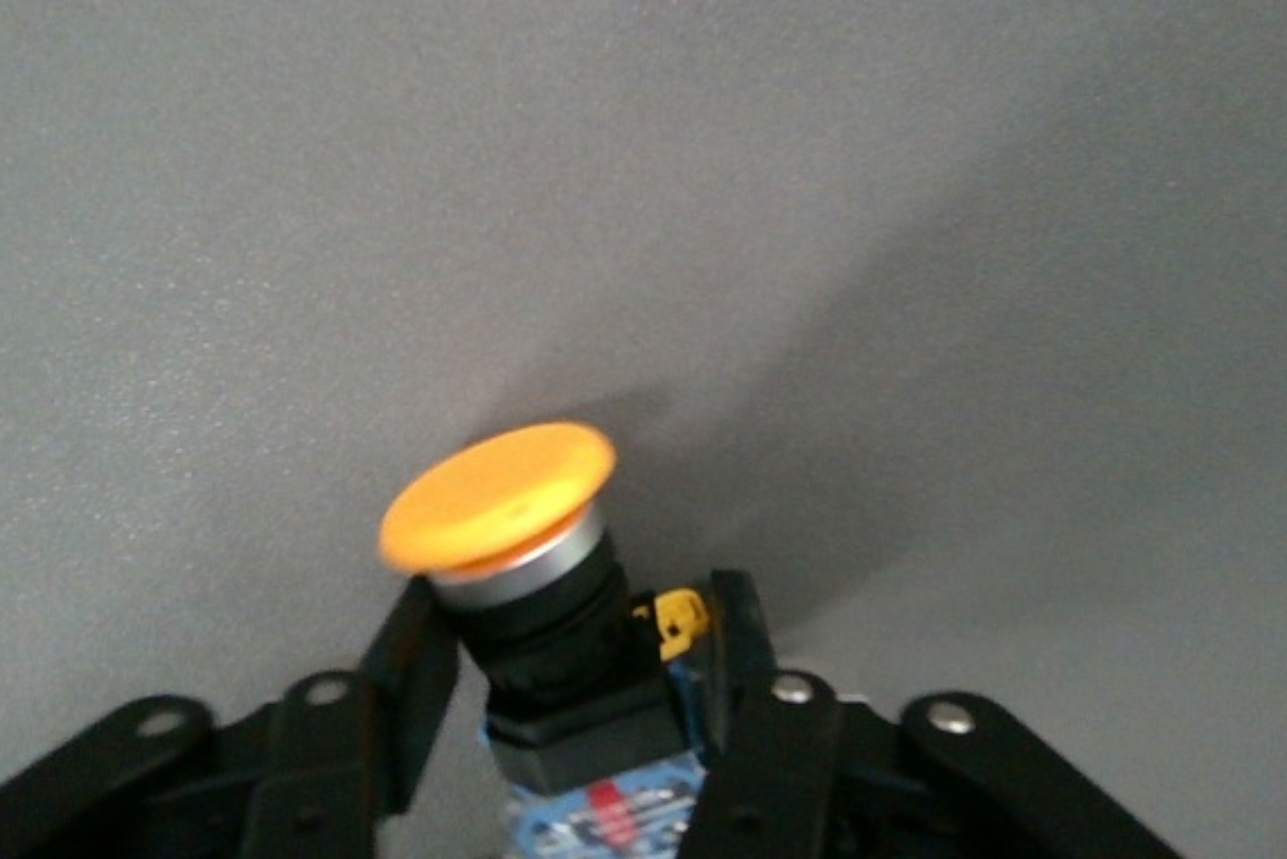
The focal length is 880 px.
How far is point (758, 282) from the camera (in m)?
0.155
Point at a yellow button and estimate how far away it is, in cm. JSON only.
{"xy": [499, 499], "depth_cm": 13.3}
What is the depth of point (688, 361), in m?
0.157
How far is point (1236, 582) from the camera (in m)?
0.167
